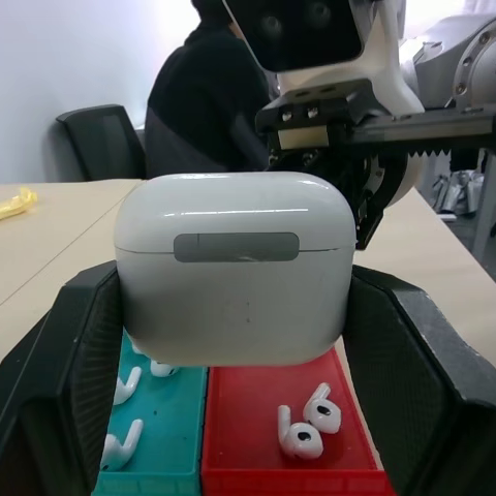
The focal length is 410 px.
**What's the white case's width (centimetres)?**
5.0

